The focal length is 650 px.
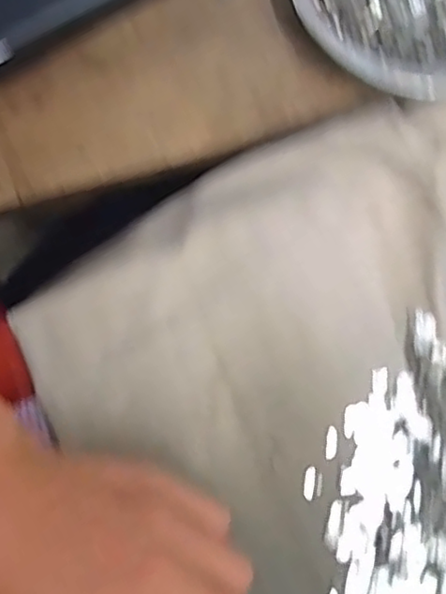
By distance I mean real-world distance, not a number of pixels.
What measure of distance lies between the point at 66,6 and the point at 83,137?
57mm

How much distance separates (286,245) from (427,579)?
0.516ft

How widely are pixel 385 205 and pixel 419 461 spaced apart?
117 millimetres

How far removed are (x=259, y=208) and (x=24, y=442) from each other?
150mm

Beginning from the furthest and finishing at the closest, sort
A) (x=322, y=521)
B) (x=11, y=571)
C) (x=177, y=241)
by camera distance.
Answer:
(x=177, y=241) > (x=322, y=521) > (x=11, y=571)

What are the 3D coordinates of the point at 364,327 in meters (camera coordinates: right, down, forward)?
(0.066, 0.013, 0.302)

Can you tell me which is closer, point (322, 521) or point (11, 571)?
point (11, 571)

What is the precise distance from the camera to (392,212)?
0.987 ft

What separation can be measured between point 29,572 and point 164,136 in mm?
179

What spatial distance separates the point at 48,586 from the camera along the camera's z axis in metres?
0.229

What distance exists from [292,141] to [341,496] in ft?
0.562

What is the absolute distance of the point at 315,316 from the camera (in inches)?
12.05

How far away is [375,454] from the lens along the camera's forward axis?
29.8 centimetres

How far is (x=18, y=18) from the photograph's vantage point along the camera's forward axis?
27.6 cm

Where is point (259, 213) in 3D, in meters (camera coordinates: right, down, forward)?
(0.018, -0.042, 0.320)

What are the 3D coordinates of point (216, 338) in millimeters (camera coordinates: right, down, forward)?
(-2, 19, 310)

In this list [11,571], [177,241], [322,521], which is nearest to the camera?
[11,571]

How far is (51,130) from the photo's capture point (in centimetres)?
29.2

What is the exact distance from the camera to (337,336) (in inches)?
11.97

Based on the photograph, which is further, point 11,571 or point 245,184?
point 245,184

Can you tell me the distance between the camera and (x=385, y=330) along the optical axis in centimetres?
30.1

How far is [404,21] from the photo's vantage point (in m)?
0.277
